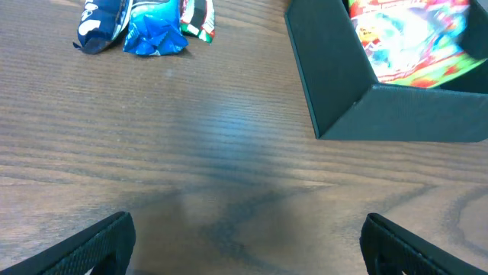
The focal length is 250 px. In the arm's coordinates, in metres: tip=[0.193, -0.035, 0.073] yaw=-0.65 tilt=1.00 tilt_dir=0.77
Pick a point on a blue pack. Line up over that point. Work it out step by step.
Blue pack: at (104, 21)
Going straight down, the gripper lands at: (214, 249)
Gap right in the picture ≈ -0.109 m
Gap up in the picture ≈ 0.167 m
Picture right, in the arm's axes = (cos(yaw), sin(yaw)) = (cos(-0.65), sin(-0.65)) = (0.796, -0.605)
Picture up, in the arm's axes = (-sin(yaw), cos(yaw)) = (0.605, 0.796)
Move = gap right · picture right + gap up · picture up = -0.109 · (0.796, -0.605) + 0.167 · (0.605, 0.796) = (0.014, 0.199) m
Goal = tip + move = (0.193, -0.035) + (0.014, 0.199) = (0.207, 0.164) m
Distance to move = √(0.014² + 0.199²) = 0.199 m
Lined up already (within 0.02 m)? 0.199 ≥ 0.02, so no
